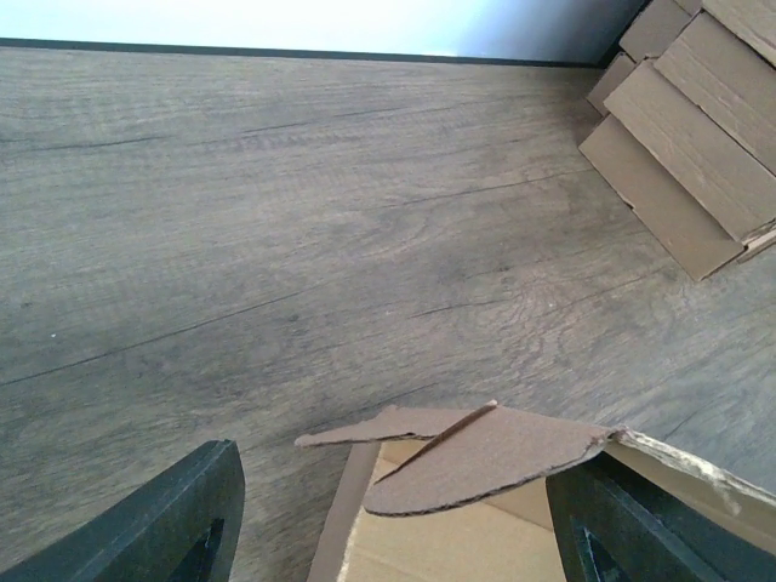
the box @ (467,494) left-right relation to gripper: right
